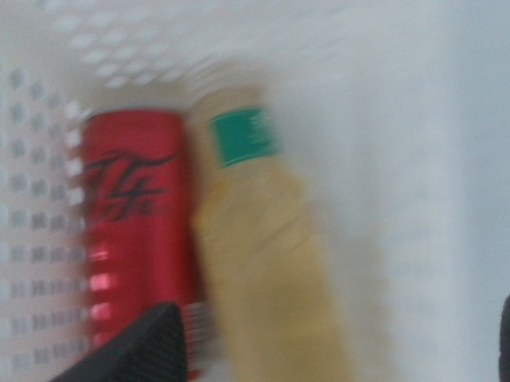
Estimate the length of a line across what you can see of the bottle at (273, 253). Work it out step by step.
True size ≈ 5.4 cm
Opposite edges: (206, 271), (317, 242)
Size in the image = √((317 − 206)² + (271 − 242)²) = 115 px
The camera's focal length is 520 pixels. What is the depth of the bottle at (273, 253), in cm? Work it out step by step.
Depth = focal length × true size / size in the image = 520 × 5.4 / 115 = 24.4 cm
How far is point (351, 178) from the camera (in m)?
0.308
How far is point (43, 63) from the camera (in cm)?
25.4
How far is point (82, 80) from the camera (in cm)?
28.6
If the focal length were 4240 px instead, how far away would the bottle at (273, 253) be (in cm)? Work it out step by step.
Depth = focal length × true size / size in the image = 4240 × 5.4 / 115 = 199.1 cm
